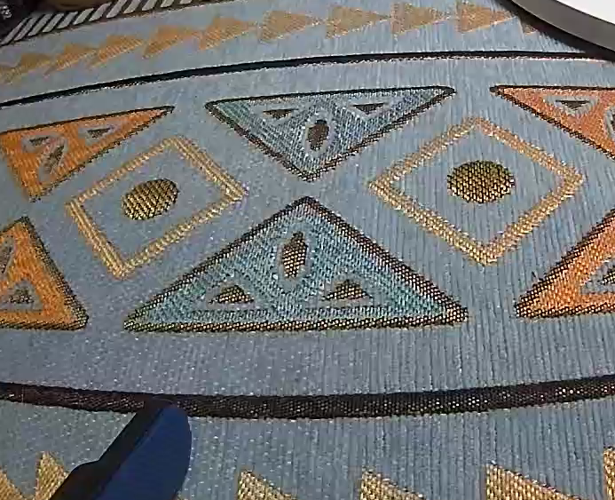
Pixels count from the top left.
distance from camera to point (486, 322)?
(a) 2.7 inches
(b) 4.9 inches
b
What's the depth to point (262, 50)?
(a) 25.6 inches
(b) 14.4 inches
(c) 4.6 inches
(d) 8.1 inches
d
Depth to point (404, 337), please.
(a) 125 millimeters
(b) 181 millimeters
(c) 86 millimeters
a
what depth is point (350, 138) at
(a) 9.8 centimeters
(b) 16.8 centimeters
b
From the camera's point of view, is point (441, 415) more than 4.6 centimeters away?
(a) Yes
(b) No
a
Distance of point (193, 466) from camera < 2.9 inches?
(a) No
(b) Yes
a
